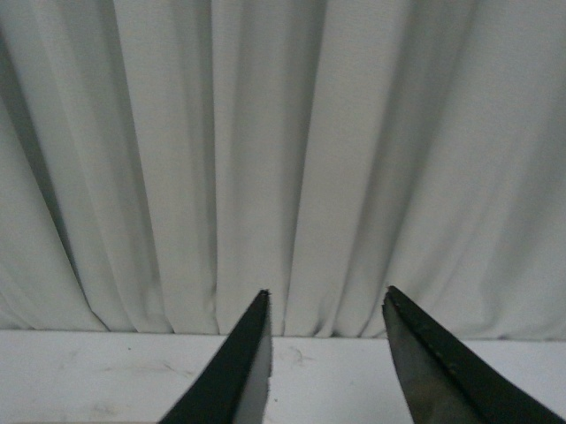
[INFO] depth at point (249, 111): 33.7 centimeters
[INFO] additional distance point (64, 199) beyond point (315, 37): 10.5 centimeters
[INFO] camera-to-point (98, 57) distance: 31.8 centimeters
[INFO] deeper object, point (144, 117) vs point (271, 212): point (271, 212)
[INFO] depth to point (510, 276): 46.6 centimeters
